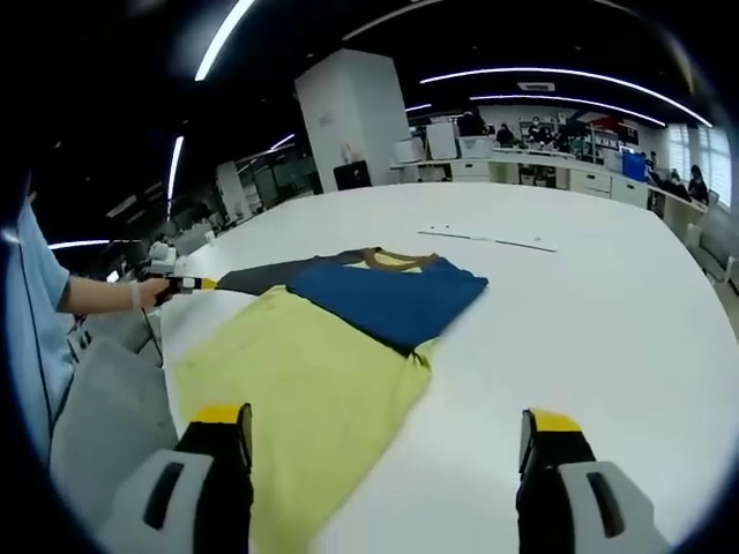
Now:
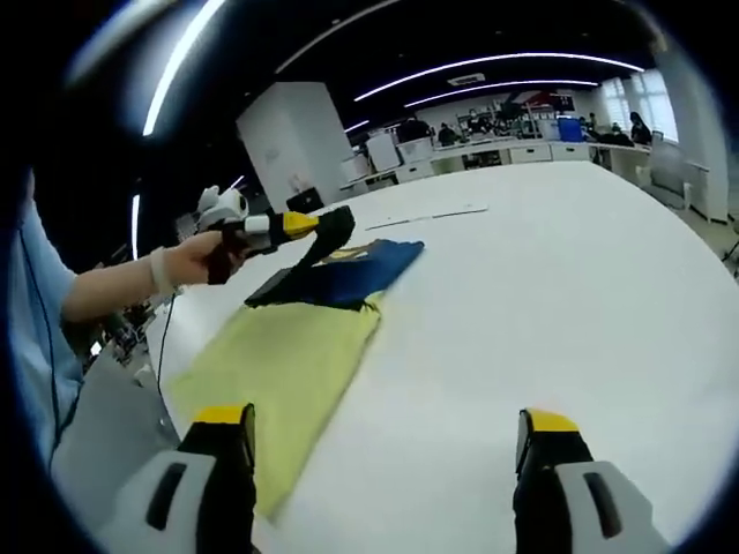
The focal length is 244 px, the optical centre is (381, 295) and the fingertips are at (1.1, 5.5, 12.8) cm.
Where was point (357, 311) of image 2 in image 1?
[404, 357]
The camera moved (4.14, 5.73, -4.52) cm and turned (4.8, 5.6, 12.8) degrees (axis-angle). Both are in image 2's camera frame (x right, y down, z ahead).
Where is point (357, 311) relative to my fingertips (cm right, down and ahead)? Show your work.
Match in image 1: (404, 357)
Lens distortion: small
With the camera's turn undone = (404, 357) rotated by (-4.8, -5.6, -12.8) degrees = (396, 374)
Parallax in y = 374 - 311 = 63 px
Pixels from centre = 374 - 295 = 79 px
Depth = (focal length × move down - pixels from centre × move ahead) / parallax = (244 × 5.73 - 79 × (-4.52)) / 63 = (1398.12 - (-357.08)) / 63 = 1755.2 / 63 = 27.9 cm
Right of the camera = (x - centre x) × depth / focal length = (357 - 381) × 27.9 / 244 = -2.7 cm
Down from the camera = (y - centre y) × depth / focal length = (311 - 295) × 27.9 / 244 = 1.8 cm
From the fingertips = (right, down, depth) - fingertips = (-2.7, 1.8, 27.9) - (1.1, 5.5, 12.8) = (-3.8, -3.7, 15.1) cm
Would the fingertips close on that exact spot? no
